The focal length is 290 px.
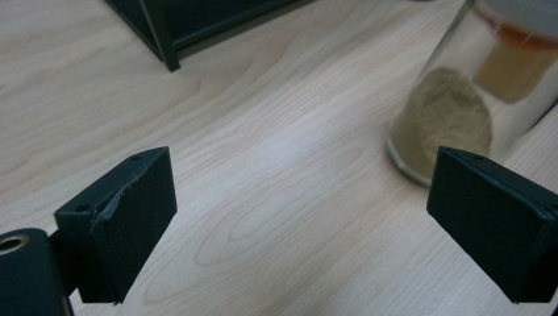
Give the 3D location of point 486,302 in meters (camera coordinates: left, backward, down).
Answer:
(-0.129, -0.177, 0.090)

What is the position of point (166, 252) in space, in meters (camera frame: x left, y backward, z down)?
(0.076, -0.192, 0.063)

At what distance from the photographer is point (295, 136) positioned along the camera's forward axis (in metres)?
0.249

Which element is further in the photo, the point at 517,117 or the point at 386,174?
the point at 386,174

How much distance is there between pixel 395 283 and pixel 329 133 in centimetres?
12.7

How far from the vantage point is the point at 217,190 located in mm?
219

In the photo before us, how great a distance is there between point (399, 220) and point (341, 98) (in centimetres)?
12.7

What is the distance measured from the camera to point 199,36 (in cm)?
30.6

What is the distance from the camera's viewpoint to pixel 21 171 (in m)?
0.224

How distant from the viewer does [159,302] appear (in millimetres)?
175

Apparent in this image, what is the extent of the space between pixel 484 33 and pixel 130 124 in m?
0.266

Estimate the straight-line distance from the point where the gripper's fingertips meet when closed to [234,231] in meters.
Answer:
0.106

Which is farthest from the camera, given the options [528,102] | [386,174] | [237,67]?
[237,67]

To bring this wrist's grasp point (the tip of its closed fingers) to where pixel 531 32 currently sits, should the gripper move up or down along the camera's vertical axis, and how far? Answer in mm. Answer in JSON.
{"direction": "up", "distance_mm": 67}

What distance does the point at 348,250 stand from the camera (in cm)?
19.5

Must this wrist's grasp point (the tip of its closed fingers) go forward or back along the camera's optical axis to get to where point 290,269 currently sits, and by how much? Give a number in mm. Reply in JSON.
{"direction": "forward", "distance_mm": 74}

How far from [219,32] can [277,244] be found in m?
0.245

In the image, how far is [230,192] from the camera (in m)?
0.218

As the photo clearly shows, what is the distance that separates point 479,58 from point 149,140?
242 mm

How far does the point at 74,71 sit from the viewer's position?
0.967 feet

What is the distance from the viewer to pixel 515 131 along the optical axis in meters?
0.172

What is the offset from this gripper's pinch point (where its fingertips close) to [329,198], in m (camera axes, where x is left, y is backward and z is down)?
(-0.029, -0.104, 0.023)

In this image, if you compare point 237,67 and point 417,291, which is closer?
point 417,291

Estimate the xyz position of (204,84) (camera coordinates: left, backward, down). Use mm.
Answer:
(74, -285, -73)

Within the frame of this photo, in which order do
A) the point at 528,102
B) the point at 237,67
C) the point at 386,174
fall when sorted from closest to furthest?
the point at 528,102, the point at 386,174, the point at 237,67

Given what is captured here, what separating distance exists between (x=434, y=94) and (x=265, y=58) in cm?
18.3

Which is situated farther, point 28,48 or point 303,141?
point 28,48
